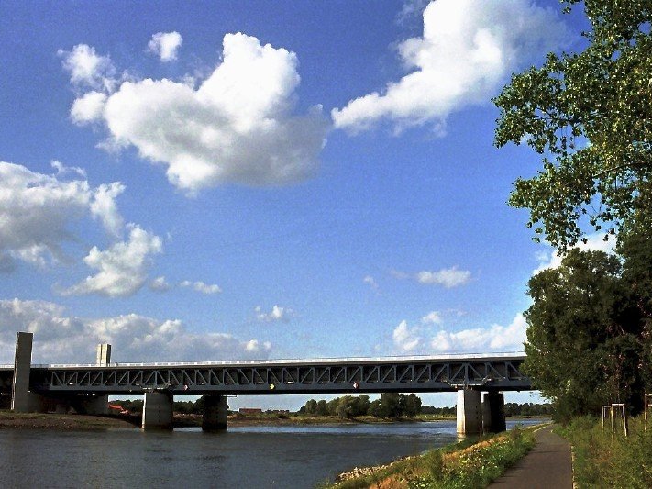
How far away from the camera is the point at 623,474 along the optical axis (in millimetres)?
13497

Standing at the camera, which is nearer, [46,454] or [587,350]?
[587,350]

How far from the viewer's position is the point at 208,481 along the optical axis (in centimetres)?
4325

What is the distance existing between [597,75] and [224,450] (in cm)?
6143

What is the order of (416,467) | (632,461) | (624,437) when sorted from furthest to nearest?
(416,467) → (624,437) → (632,461)

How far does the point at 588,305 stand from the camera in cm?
4483

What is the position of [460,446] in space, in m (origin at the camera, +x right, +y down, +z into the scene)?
(10.06, 15.05, 50.39)

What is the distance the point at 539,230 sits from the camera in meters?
20.1

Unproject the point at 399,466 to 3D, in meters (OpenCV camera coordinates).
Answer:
(3.84, 11.63, 35.36)

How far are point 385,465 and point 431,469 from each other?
24.6 meters

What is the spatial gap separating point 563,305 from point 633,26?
106 feet

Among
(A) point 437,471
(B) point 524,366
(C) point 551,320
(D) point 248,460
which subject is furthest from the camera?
(B) point 524,366

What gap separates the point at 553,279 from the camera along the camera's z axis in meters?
55.1

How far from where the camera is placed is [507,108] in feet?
67.8

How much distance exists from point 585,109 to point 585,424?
1270 inches

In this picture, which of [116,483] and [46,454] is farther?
[46,454]

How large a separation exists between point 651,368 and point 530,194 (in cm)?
2195

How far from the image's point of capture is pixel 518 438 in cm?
4206

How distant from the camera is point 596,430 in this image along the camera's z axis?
99.3ft

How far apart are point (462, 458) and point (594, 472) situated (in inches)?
394

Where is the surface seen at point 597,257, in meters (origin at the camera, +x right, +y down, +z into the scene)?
(19.06, 0.90, 47.47)

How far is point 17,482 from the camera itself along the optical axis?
131 ft

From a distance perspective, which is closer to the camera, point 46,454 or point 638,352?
point 638,352
